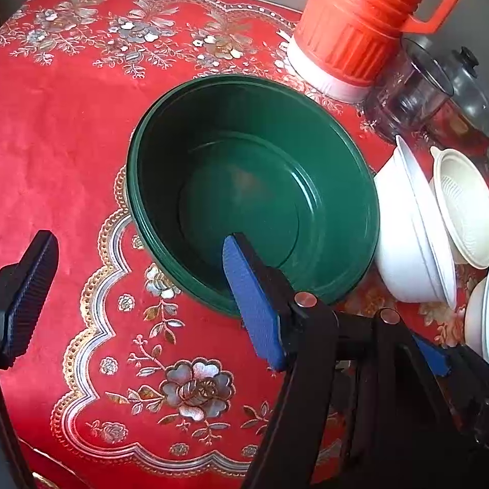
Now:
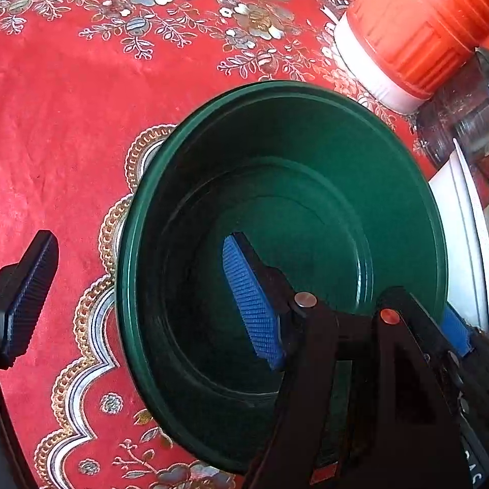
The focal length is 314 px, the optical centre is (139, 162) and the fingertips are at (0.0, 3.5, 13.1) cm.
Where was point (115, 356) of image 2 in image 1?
[128, 264]
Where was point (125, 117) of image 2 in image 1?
[130, 116]
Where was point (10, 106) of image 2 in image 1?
[49, 111]
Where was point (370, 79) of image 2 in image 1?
[315, 78]
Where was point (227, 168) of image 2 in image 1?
[198, 138]
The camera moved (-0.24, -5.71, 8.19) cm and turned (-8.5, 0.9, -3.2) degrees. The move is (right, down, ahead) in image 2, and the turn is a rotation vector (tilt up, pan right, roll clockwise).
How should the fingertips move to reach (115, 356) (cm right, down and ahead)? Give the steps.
Match in image 1: (128, 264)
Lens distortion: too large to triangulate
Estimated depth ≈ 13.2 cm
Right of the camera ≈ -1.2 cm
Down from the camera ≈ 9.5 cm
From the fingertips = (right, down, depth) − fingertips = (-1.2, 9.5, 13.2) − (0.0, 3.5, 13.1) = (-1.2, 6.0, 0.1) cm
Would the fingertips close on that exact spot? no
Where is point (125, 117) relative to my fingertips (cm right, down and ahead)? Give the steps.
Match in image 1: (130, 116)
Lens distortion: small
Without the rotation = (130, 116) rotated by (8.5, -0.9, 3.2) degrees = (129, 66)
Parallax in y = 66 − 117 = -51 px
Pixels from centre = 66 − 162 = -96 px
Depth = (focal length × move down − pixels from centre × move ahead) / parallax = (314 × (-5.71) − (-96) × 8.19) / (-51) = (-1792.94 − (-786.24)) / (-51) = -1006.7 / (-51) = 19.7 cm
Right of the camera = (x − centre x) × depth / focal length = (125 − 139) × 19.7 / 314 = -0.9 cm
Down from the camera = (y − centre y) × depth / focal length = (117 − 162) × 19.7 / 314 = -2.8 cm
From the fingertips = (right, down, depth) − fingertips = (-0.9, -2.8, 19.7) − (0.0, 3.5, 13.1) = (-0.9, -6.3, 6.6) cm
Would the fingertips close on that exact spot? no
